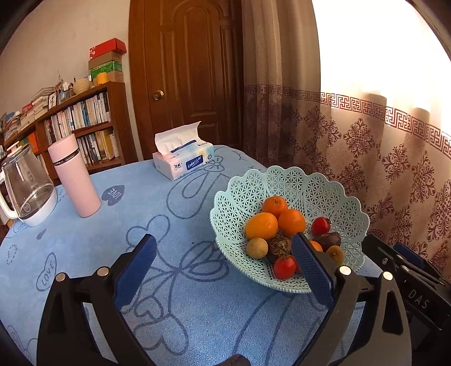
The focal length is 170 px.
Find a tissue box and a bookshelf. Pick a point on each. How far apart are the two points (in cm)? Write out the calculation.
Tissue box: at (190, 153), depth ≈ 38.1 cm
Bookshelf: at (119, 122), depth ≈ 94.5 cm
Gap across the image ≈ 70.2 cm
Depth gap = 94.5 − 38.1 = 56.4 cm
Straight-line distance = √(gap across the image² + depth gap²) = √(70.2² + 56.4²) = 90.0 cm
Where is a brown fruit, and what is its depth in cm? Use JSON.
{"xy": [335, 252], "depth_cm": 15.4}
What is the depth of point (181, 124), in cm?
118.2
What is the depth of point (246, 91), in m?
0.915
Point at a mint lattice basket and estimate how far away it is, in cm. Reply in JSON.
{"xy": [312, 194], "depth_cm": 26.9}
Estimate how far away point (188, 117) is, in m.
1.169
